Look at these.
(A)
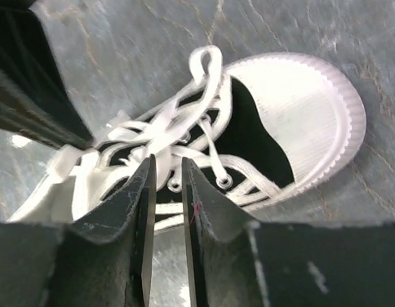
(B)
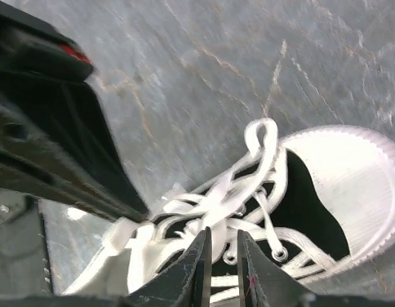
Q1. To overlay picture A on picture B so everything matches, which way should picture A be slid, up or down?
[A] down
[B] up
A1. [A]

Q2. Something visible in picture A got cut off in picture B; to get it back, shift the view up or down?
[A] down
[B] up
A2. [A]

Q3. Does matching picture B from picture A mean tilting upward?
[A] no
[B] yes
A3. [B]

